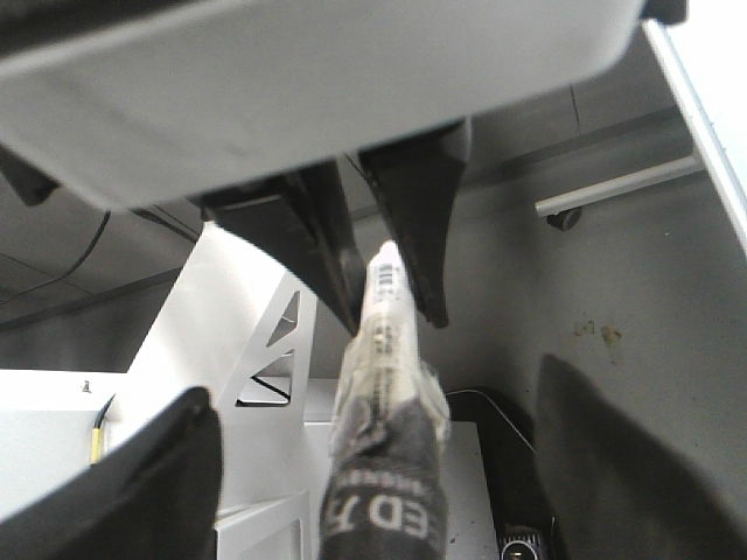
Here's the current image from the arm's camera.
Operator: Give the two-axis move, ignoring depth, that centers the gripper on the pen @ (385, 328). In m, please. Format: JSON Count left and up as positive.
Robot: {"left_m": -0.001, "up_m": 0.005}
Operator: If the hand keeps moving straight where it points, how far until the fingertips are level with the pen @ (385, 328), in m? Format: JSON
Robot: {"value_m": 0.034}
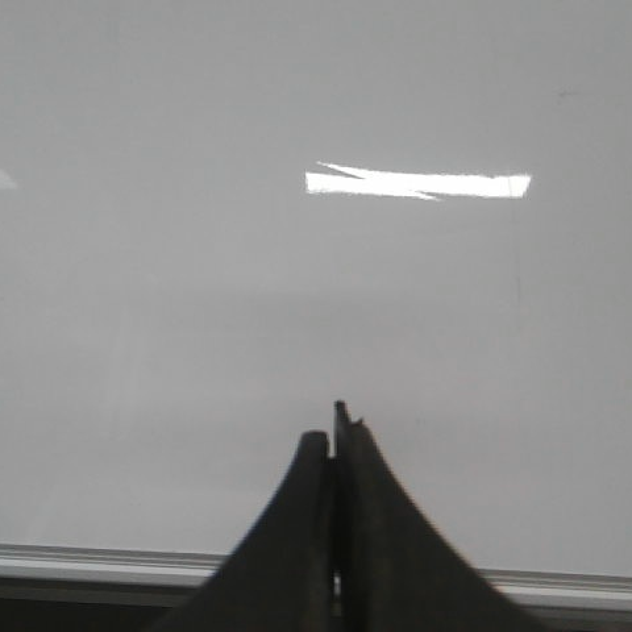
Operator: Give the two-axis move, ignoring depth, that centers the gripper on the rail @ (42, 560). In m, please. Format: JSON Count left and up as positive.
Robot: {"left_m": 0.162, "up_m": -0.191}
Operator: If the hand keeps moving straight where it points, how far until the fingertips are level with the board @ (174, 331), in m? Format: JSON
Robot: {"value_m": 0.221}
